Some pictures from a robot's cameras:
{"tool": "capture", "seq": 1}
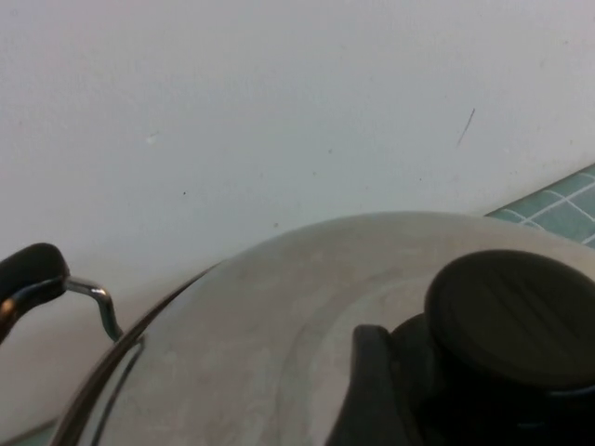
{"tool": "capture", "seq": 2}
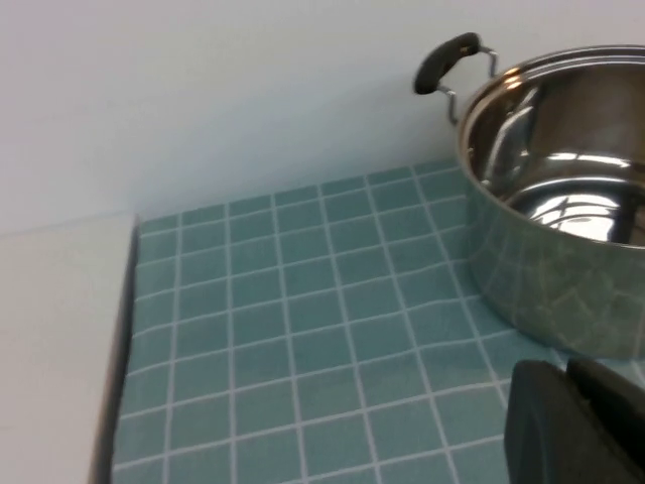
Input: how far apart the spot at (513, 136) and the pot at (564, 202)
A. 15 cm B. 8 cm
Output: B. 8 cm
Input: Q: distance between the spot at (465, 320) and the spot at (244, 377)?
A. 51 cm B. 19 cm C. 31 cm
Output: B. 19 cm
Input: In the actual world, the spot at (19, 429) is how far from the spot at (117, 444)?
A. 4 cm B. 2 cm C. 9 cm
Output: C. 9 cm
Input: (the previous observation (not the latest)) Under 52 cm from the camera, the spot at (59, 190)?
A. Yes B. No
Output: A. Yes
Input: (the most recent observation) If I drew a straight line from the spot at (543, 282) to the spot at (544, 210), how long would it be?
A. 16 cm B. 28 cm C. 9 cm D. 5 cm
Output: A. 16 cm
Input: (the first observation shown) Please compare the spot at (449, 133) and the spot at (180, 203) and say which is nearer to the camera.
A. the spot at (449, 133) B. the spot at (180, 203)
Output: B. the spot at (180, 203)
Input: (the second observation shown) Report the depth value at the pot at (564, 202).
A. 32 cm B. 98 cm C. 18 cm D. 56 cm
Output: D. 56 cm
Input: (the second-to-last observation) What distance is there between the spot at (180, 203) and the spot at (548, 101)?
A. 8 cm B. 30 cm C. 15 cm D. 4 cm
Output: B. 30 cm
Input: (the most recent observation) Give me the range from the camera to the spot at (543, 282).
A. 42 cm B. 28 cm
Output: A. 42 cm
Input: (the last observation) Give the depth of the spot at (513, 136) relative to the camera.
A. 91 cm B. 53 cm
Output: B. 53 cm
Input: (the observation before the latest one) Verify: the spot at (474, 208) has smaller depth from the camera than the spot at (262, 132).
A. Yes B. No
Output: B. No
